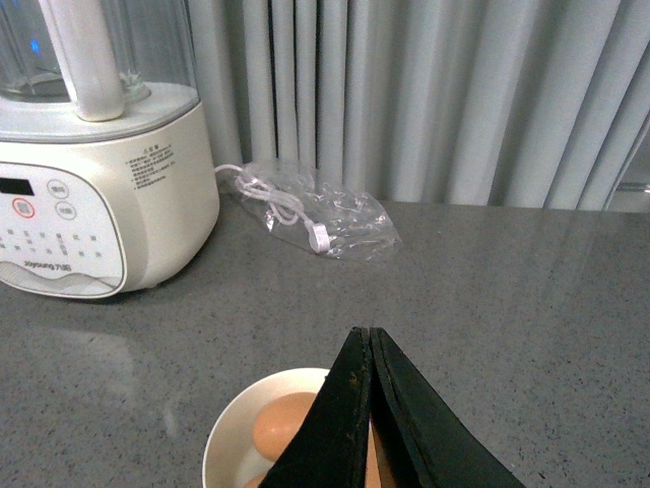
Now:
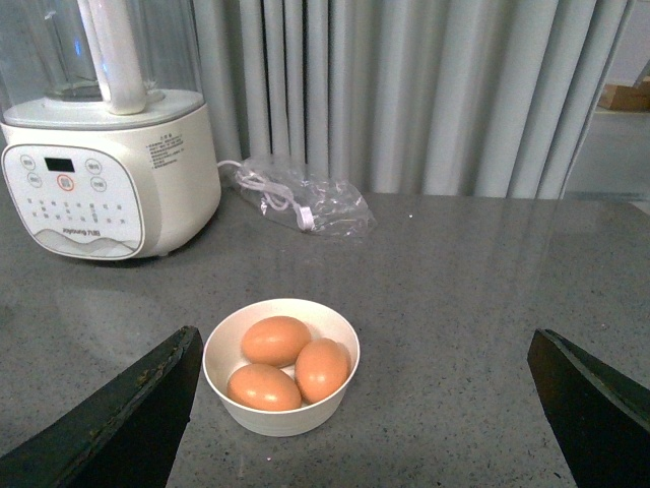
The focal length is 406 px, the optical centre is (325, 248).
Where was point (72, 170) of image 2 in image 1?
[31, 193]
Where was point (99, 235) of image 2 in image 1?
[69, 270]
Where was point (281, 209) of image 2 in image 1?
[290, 224]
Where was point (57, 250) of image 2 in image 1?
[19, 286]
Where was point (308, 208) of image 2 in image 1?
[323, 227]
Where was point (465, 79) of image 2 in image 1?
[508, 73]
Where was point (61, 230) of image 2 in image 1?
[22, 263]
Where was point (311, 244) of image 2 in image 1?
[327, 271]
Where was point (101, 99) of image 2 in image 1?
[67, 99]
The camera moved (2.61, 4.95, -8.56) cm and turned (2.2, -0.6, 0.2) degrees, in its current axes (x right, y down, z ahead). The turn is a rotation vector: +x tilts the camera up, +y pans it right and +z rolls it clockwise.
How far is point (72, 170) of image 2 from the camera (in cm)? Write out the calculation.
Same point in image 1: (31, 193)
Lens distortion: small
Corrected for the turn = (31, 193) rotated by (-2.2, 0.6, -0.2) degrees = (39, 210)
Disparity in y = 210 - 170 = 40 px
Pixels from centre = 210 - 248 = -38 px
Depth = (focal length * move down - pixels from centre * move ahead) / disparity = (406 * 4.95 - (-38) * (-8.56)) / 40 = (2009.7 - 325.28) / 40 = 1684.42 / 40 = 42.1 cm
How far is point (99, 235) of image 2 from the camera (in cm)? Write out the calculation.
Same point in image 1: (69, 270)
Lens distortion: small
Corrected for the turn = (69, 270) rotated by (-2.2, 0.6, -0.2) degrees = (74, 286)
Disparity in y = 286 - 235 = 51 px
Pixels from centre = 286 - 248 = 38 px
Depth = (focal length * move down - pixels from centre * move ahead) / disparity = (406 * 4.95 - 38 * (-8.56)) / 51 = (2009.7 - (-325.28)) / 51 = 2334.98 / 51 = 45.8 cm
